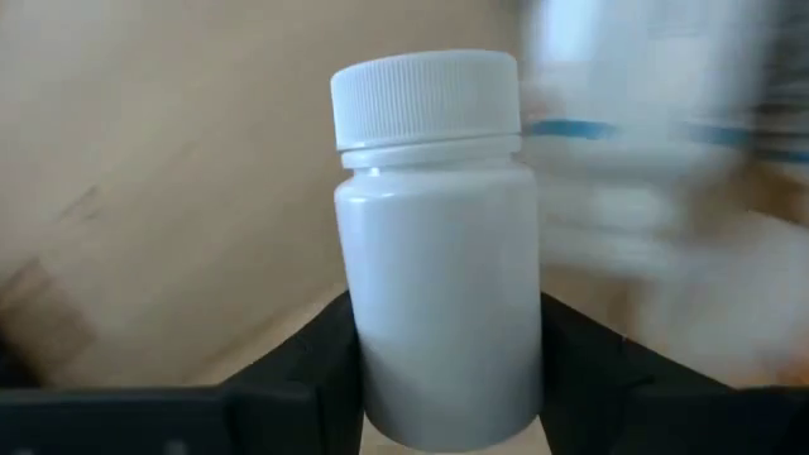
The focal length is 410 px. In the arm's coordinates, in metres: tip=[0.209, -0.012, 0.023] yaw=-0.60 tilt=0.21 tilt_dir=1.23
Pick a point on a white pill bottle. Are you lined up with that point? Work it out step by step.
White pill bottle: pixel (435, 240)
Spot straight below the gripper: (445, 303)
Offset right in the picture ~ -0.003 m
Offset up in the picture ~ 0.024 m
Picture right, in the arm's axes = (cos(yaw), sin(yaw)) = (cos(-0.60), sin(-0.60)) = (0.825, -0.565)
Picture up, in the arm's axes = (-sin(yaw), cos(yaw)) = (0.565, 0.825)
Move = offset right * picture right + offset up * picture up = -0.003 * (0.825, -0.565) + 0.024 * (0.565, 0.825) = (0.011, 0.021) m
Goal = tip + move = (0.209, -0.012) + (0.011, 0.021) = (0.220, 0.009) m
Distance to move = sqrt(0.011**2 + 0.021**2) = 0.024 m
Lined up (within 0.02 m)? 0.024 >= 0.02, so no
